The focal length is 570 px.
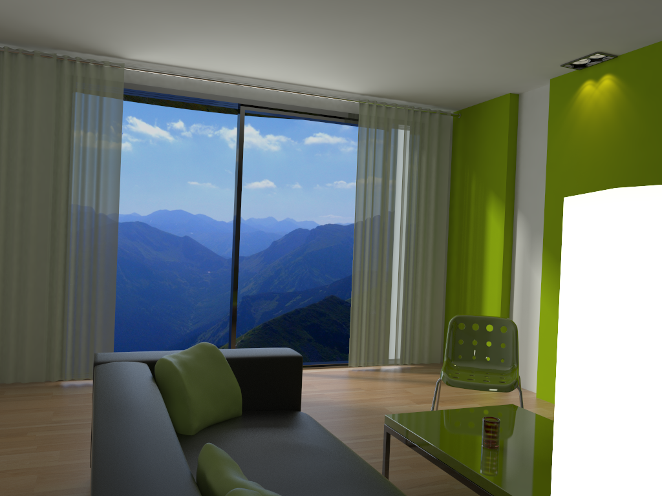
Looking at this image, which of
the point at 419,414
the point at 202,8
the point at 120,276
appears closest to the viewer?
the point at 419,414

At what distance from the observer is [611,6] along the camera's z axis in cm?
330

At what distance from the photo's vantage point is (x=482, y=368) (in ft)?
12.4

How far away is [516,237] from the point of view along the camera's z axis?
5196 millimetres

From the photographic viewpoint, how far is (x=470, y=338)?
387 centimetres

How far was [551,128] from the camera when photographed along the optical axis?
15.4 ft

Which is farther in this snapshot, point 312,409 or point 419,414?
point 312,409

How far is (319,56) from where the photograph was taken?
4393 mm

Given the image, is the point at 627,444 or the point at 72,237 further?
the point at 72,237

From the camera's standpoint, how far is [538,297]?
491 cm

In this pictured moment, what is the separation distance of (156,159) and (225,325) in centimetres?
347

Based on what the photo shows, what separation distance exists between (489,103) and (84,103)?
3.60 meters

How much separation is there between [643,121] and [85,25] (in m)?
3.87

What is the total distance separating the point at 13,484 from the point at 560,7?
3.85 m

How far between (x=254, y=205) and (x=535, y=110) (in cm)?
726

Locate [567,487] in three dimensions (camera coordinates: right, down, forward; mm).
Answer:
(153, 155, 370)

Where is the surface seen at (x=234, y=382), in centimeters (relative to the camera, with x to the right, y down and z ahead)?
(-45, 63, 268)

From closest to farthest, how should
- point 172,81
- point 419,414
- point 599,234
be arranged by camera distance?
point 599,234 < point 419,414 < point 172,81

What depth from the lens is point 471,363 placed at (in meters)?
3.84

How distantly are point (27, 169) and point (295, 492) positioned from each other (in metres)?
3.66

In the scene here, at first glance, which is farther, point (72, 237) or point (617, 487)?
point (72, 237)

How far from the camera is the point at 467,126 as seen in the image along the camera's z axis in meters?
5.77

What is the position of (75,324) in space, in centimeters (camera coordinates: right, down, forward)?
(-205, 61, 460)
